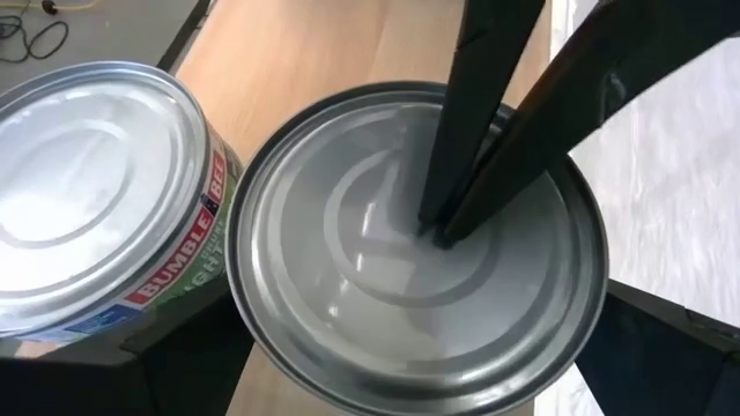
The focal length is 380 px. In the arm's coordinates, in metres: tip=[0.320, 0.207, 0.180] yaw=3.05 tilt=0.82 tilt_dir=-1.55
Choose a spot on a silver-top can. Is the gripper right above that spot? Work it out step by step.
Silver-top can: pixel (346, 266)
Where the gripper would land: (408, 277)
Error right in the image ≈ -0.014 m
Error up in the image ≈ -0.003 m
Image right, in the arm's axes = (cos(yaw), sin(yaw)) = (cos(3.05), sin(3.05)) = (-0.996, 0.091)
Image up, in the arm's axes = (-sin(yaw), cos(yaw)) = (-0.091, -0.996)
Move = error right × image right + error up × image up = -0.014 × (-0.996, 0.091) + (-0.003) × (-0.091, -0.996) = (0.014, 0.002) m
Goal = tip + move = (0.320, 0.207) + (0.014, 0.002) = (0.334, 0.209) m
Distance to move = √(0.014² + 0.002²) = 0.014 m
Lined up (within 0.02 m)? 0.014 < 0.02, so yes
